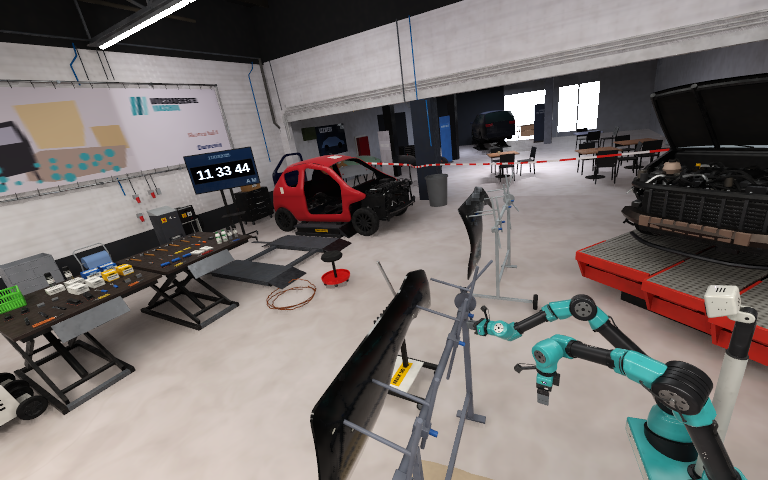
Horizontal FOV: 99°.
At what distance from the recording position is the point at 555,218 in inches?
256.02

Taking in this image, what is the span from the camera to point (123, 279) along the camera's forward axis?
4.153 metres

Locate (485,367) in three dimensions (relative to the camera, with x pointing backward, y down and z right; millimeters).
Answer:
(-3045, 1185, 943)

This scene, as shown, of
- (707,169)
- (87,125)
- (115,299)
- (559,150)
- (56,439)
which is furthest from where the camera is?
(559,150)

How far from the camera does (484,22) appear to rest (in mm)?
7172

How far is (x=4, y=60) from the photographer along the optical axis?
5723 mm

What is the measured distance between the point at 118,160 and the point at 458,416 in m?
8.476

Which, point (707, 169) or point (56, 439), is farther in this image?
point (707, 169)

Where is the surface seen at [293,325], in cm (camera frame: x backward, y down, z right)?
(-416.1, 108.5, -114.9)

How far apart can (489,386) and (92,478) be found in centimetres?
322.4

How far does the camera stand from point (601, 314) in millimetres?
1483

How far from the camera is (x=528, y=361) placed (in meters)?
3.042

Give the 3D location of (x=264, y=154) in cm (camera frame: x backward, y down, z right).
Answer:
(-1060.6, -276.7, -386.7)

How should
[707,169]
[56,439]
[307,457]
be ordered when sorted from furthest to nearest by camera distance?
[707,169], [56,439], [307,457]

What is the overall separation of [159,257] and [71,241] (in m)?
3.505

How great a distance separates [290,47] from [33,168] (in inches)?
267.94

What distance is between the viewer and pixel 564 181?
9.185m

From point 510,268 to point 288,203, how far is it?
5.278 m

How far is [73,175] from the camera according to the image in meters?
6.544

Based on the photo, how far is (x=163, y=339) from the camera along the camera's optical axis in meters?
4.272

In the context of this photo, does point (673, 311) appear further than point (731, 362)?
Yes

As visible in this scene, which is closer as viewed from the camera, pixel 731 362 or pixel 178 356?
pixel 731 362

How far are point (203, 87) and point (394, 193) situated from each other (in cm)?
619.3
